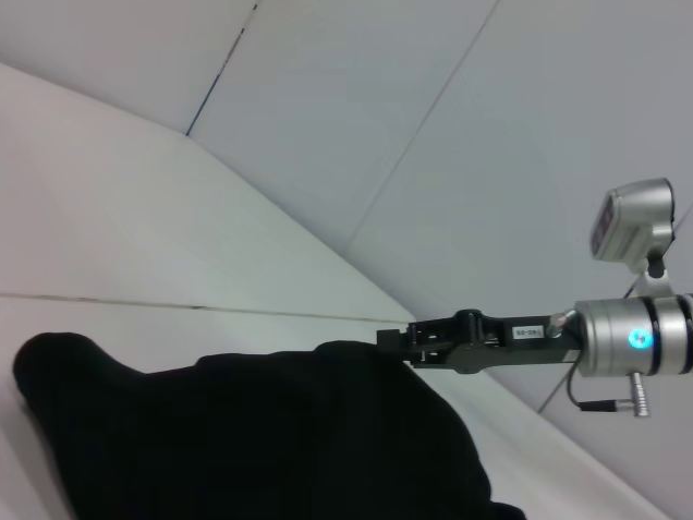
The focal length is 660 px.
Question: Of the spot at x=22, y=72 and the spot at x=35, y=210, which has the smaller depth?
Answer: The spot at x=35, y=210.

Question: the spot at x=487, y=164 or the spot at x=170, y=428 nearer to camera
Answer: The spot at x=170, y=428.

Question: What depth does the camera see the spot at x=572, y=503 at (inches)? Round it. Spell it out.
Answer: Twenty-five inches.

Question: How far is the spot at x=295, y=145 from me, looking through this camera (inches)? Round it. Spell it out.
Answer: Forty-two inches.

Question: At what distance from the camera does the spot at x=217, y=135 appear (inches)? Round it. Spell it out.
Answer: Forty-five inches.

